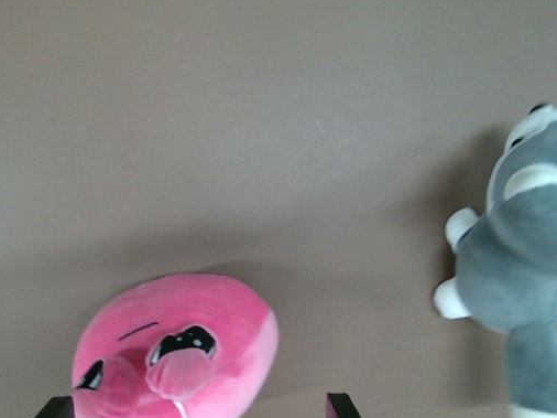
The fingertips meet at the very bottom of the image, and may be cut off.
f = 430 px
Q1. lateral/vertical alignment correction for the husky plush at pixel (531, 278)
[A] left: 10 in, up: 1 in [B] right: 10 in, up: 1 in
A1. [B] right: 10 in, up: 1 in

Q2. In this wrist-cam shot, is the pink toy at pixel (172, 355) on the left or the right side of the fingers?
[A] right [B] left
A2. [B] left

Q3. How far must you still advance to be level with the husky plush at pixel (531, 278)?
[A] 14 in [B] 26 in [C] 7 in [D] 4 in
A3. [C] 7 in

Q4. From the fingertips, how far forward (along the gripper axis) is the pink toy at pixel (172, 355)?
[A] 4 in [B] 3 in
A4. [A] 4 in

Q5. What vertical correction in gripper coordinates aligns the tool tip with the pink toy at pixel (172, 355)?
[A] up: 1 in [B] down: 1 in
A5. [B] down: 1 in

